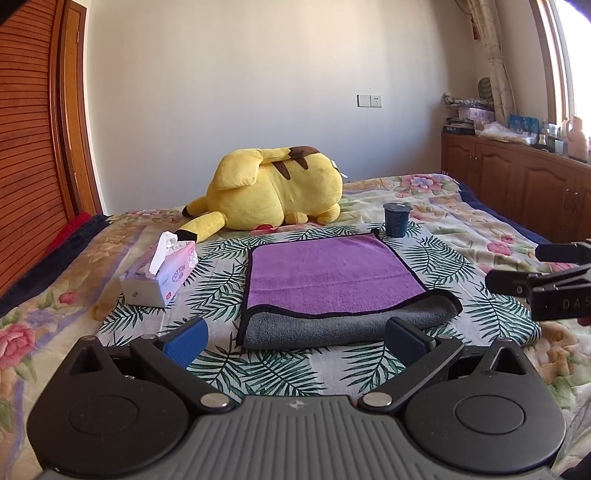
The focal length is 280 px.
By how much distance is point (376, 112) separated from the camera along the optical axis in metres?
1.606

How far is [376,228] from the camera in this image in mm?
640

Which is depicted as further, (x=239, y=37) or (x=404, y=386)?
(x=239, y=37)

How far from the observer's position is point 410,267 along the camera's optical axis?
468mm

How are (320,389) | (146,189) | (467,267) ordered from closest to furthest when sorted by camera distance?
1. (320,389)
2. (467,267)
3. (146,189)

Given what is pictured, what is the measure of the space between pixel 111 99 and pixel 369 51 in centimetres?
175.1

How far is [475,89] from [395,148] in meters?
0.937

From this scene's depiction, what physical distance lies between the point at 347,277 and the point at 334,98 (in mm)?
1511

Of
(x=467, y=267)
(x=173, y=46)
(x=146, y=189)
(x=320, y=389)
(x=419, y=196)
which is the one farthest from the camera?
(x=146, y=189)

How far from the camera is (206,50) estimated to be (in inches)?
50.62

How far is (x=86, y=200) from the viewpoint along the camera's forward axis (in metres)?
1.386

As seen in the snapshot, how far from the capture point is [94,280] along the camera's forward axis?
0.490 meters

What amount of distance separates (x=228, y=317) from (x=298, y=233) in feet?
1.056

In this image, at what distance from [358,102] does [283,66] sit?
0.542m

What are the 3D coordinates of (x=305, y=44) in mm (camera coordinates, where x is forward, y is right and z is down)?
(1354, 47, -1326)

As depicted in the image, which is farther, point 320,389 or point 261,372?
point 261,372

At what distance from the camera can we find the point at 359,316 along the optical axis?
1.155 feet

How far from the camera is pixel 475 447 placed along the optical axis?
3.8 cm

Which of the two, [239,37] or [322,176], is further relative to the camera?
[239,37]

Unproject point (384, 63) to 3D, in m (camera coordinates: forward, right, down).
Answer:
(1.447, 0.578, -1.289)

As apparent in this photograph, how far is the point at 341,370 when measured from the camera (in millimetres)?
282

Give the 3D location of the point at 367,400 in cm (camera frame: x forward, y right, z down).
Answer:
(5.9, 1.7, 3.6)

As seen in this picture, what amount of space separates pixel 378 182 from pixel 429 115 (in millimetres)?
1113
